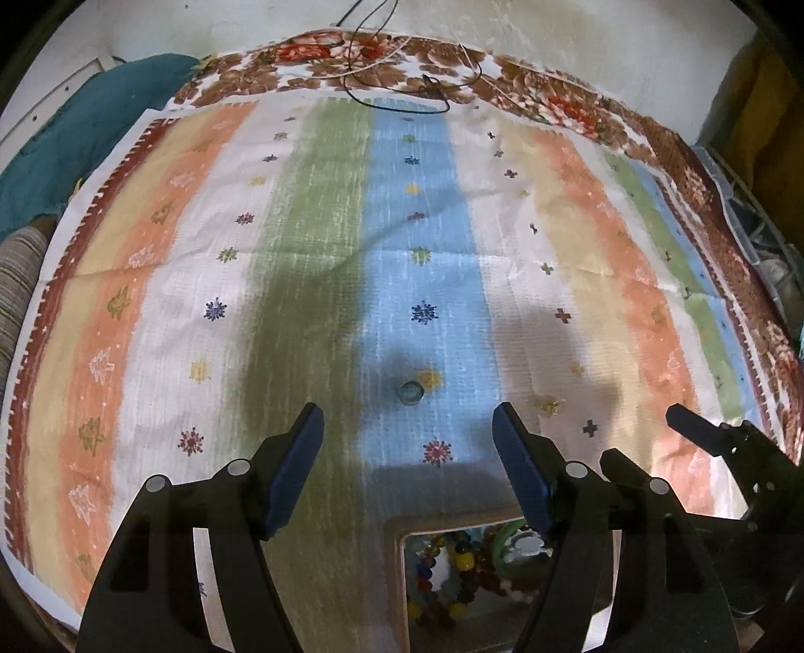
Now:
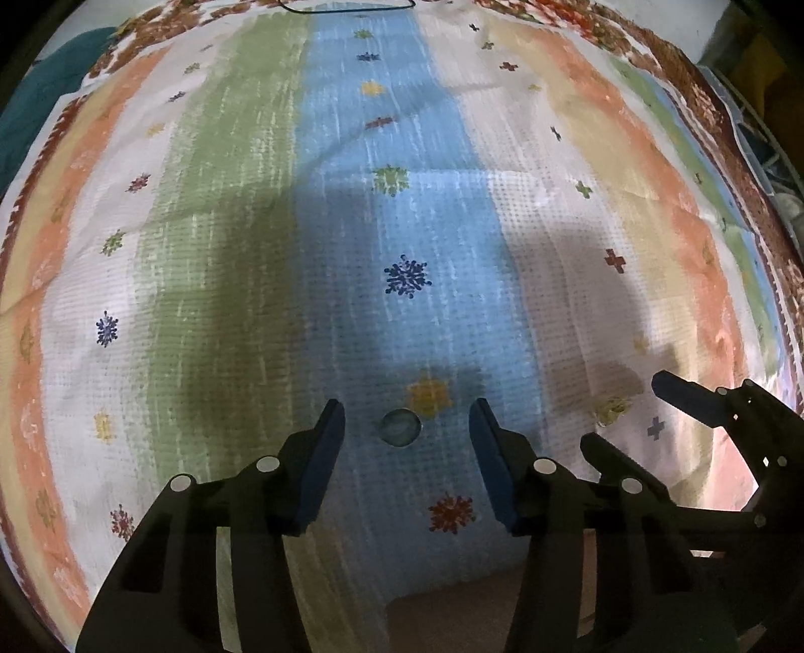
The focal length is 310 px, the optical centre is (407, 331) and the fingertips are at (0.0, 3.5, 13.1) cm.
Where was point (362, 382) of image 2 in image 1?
[392, 365]
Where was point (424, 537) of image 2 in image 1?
[418, 467]
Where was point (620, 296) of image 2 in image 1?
[561, 337]
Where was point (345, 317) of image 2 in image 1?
[386, 329]
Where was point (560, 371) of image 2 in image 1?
[512, 377]
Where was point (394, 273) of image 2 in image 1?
[417, 310]
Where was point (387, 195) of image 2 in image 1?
[417, 264]
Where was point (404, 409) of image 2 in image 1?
[415, 382]
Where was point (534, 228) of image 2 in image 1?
[505, 292]
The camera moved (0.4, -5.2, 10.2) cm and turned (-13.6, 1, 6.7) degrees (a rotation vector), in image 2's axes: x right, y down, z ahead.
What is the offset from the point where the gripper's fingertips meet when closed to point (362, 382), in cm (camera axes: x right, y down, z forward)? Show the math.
Same point in image 1: (392, 365)
Lens distortion: small
With the camera's turn undone = (392, 365) rotated by (13.6, -1, -6.7) degrees = (386, 293)
Disparity in y = 293 − 382 = -89 px
Pixels from centre = 293 − 331 = -38 px
Depth = (focal length × move down − pixels from centre × move ahead) / disparity = (310 × (-5.2) − (-38) × 10.2) / (-89) = (-1612 − (-387.6)) / (-89) = -1224.4 / (-89) = 13.8 cm
Right of the camera = (x − centre x) × depth / focal length = (362 − 407) × 13.8 / 310 = -2.0 cm
Down from the camera = (y − centre y) × depth / focal length = (382 − 331) × 13.8 / 310 = 2.3 cm
Offset = (right, down, depth) − fingertips = (-2.0, 2.3, 13.8) − (0.0, 3.5, 13.1) = (-2.0, -1.2, 0.7) cm
Between the fingers? maybe
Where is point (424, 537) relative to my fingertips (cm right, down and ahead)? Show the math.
Same point in image 1: (418, 467)
Lens distortion: too large to triangulate
Estimated depth ≈ 12.1 cm
Right of the camera ≈ 0.8 cm
Down from the camera ≈ 9.6 cm
Offset = (right, down, depth) − fingertips = (0.8, 9.6, 12.1) − (0.0, 3.5, 13.1) = (0.8, 6.1, -1.0) cm
Between the fingers? no
